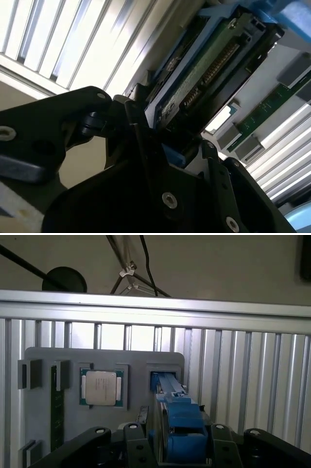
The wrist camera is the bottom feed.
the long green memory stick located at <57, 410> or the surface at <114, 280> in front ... the long green memory stick located at <57, 410>
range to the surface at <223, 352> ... 10.2 inches
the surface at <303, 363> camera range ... 10.4 inches
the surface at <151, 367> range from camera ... 9.5 inches
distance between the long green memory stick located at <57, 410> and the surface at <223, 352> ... 8.9 inches
